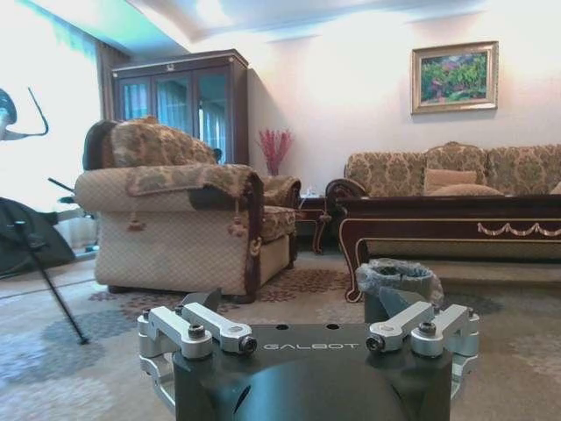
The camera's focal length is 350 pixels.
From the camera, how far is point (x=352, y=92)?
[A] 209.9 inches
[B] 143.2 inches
B
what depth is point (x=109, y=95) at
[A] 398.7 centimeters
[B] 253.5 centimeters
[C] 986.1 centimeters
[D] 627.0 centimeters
A
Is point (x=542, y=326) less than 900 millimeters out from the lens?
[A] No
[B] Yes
A
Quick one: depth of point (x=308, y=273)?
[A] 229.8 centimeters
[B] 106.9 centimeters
A
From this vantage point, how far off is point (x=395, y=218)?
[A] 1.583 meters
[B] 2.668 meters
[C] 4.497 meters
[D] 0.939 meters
A
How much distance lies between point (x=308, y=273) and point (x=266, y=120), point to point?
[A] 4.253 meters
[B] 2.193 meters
B
